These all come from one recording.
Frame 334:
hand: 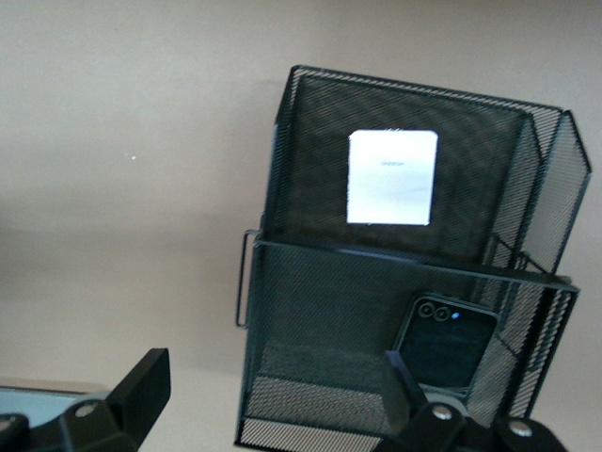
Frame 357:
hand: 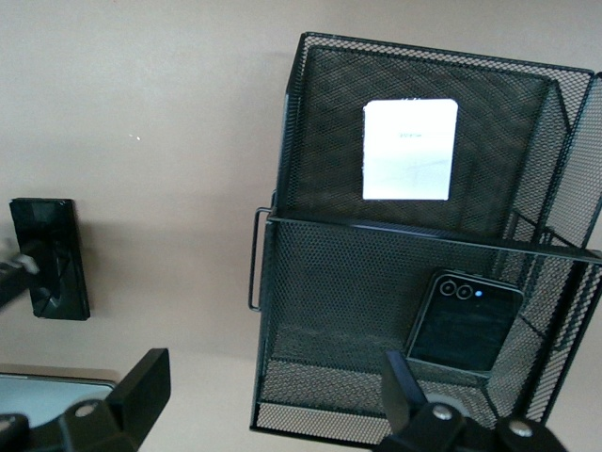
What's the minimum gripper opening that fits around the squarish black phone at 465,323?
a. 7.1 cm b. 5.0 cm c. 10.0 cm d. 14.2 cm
a.
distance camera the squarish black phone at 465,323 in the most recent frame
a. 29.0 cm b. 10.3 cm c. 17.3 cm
a.
